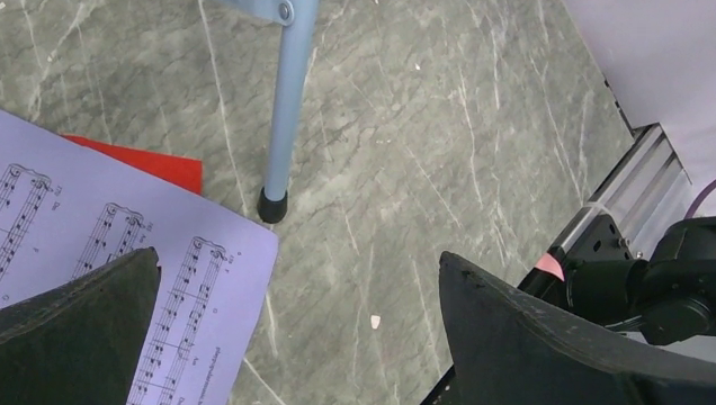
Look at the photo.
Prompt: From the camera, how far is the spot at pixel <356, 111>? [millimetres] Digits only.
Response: 381

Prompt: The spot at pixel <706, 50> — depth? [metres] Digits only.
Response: 0.563

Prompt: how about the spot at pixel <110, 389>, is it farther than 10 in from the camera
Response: no

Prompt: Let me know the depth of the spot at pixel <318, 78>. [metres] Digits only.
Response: 0.366

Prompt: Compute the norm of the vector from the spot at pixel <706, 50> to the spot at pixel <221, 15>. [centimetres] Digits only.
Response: 53.1

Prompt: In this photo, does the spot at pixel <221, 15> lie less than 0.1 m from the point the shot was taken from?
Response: no

